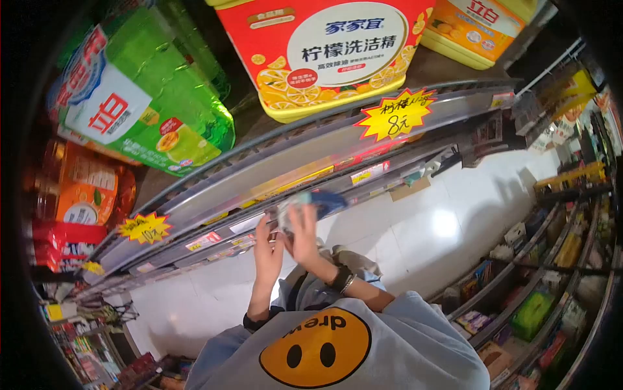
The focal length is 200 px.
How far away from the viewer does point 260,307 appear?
0.345m

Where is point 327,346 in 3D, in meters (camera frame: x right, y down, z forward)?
(0.003, 0.206, 0.230)

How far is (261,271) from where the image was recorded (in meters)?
0.359

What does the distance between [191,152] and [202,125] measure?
2.8cm

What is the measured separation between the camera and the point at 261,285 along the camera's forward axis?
35.2cm

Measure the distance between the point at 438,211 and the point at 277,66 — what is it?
1.668 m

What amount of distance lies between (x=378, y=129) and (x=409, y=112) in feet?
0.148

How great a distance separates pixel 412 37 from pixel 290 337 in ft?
1.302

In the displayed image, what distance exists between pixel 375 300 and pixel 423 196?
51.74 inches

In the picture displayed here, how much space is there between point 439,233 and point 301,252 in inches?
57.55

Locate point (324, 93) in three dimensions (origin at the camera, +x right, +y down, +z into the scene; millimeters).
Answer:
(-1, -84, 141)

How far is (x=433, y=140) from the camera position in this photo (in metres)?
0.423

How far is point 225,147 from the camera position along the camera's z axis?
18.2 centimetres

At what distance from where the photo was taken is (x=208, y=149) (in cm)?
16.6

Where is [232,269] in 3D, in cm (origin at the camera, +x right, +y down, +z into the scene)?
(-74.8, 55.3, 142.9)

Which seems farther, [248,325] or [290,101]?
[248,325]

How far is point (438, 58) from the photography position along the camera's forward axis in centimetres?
21.5

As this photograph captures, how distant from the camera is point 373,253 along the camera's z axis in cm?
143.4

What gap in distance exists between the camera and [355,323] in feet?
0.877
